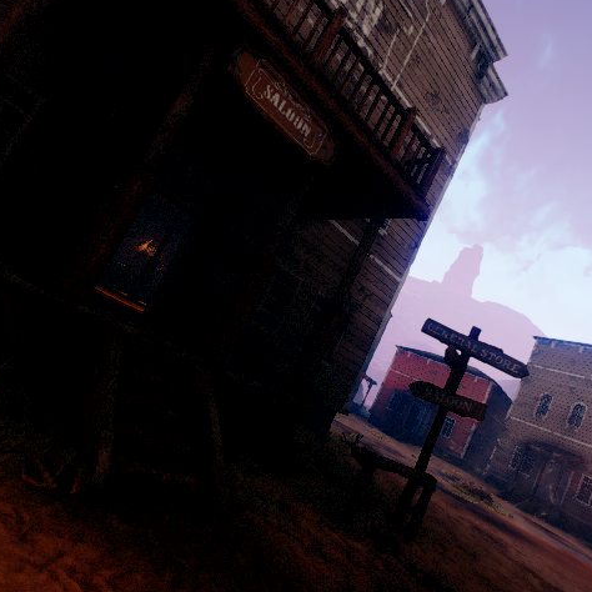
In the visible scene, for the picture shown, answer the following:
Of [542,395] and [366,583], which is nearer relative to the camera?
[366,583]

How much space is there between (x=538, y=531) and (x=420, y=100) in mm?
16673

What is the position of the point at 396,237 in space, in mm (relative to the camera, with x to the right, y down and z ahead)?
(2830, -1651, 11382)

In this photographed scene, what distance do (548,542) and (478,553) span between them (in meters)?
9.79

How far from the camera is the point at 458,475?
25.0 meters

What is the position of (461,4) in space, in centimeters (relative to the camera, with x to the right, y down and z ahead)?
(463, -820, 1132)

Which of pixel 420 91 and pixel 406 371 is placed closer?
pixel 420 91

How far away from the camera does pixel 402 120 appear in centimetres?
645

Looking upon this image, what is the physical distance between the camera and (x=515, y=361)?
21.3 feet

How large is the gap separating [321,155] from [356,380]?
740 cm

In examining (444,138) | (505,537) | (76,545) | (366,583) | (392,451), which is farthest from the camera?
(392,451)

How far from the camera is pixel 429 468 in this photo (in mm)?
18241

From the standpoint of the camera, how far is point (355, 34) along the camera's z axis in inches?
371

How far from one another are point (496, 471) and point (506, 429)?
116 inches

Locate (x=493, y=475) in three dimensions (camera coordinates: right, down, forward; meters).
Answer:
(13.29, 12.04, 27.43)

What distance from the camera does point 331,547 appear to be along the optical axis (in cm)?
399

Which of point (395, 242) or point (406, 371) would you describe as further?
point (406, 371)

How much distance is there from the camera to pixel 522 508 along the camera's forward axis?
2250 centimetres

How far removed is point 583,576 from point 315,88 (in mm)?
13501

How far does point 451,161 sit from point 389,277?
425cm

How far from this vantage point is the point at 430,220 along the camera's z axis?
39.7 feet

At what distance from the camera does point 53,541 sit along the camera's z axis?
2.15 m

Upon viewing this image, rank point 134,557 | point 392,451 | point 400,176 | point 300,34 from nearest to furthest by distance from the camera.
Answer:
point 134,557 < point 400,176 < point 300,34 < point 392,451
